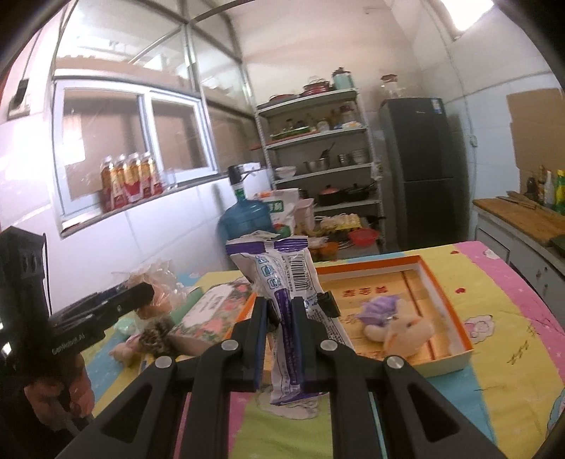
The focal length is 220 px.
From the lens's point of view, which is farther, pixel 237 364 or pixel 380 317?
pixel 380 317

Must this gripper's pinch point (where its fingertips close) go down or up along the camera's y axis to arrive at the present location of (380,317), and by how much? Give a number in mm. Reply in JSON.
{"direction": "down", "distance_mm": 48}

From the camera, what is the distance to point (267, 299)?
0.403ft

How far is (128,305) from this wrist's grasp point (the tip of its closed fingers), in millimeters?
127

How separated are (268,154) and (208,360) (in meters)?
2.08

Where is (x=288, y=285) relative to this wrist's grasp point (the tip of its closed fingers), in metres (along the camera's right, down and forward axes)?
(0.004, -0.012, 0.008)

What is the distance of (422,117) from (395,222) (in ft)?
3.85

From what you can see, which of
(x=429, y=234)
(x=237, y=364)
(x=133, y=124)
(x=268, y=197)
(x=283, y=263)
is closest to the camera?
(x=237, y=364)

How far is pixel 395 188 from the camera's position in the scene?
183.7 cm

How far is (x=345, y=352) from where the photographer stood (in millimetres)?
72

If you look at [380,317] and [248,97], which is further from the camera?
[248,97]

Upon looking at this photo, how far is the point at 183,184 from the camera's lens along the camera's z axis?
3.089 ft

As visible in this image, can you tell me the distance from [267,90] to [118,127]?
189.8cm

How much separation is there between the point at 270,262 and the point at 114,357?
36.0 cm

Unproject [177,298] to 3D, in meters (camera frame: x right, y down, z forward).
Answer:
(-0.097, 0.049, 0.186)

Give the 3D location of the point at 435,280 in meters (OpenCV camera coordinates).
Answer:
(0.229, 0.050, 0.257)

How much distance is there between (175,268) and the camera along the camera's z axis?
2.601ft

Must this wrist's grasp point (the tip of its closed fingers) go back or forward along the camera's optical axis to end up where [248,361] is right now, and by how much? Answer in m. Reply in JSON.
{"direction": "back", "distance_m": 0.056}

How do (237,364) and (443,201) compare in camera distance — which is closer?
(237,364)

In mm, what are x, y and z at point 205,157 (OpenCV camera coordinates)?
(-481, -576, 1258)

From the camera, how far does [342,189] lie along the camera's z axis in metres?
2.04

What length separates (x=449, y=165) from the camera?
1.35m

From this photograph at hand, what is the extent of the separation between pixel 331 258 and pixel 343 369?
1021 millimetres

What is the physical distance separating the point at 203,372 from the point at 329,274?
34.9cm

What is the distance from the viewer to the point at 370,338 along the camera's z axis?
229 millimetres

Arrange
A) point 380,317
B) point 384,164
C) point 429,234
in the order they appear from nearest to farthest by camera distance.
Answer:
point 380,317 → point 429,234 → point 384,164

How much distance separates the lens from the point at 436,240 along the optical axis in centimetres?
162.3
